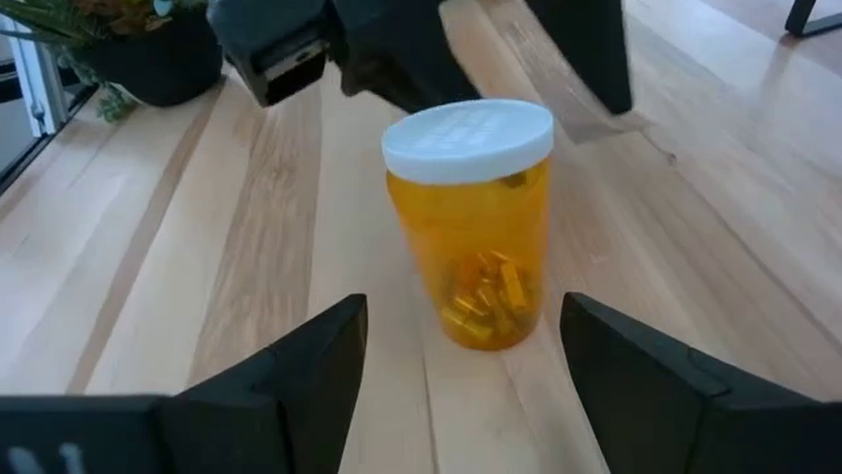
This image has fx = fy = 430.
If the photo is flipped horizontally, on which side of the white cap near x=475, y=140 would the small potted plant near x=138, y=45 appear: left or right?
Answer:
Right
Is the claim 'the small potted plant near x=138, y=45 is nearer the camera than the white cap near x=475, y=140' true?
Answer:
No
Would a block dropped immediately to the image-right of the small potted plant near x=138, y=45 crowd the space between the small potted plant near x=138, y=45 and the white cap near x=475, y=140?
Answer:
Yes
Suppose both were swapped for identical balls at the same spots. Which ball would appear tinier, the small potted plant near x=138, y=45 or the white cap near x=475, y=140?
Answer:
The small potted plant
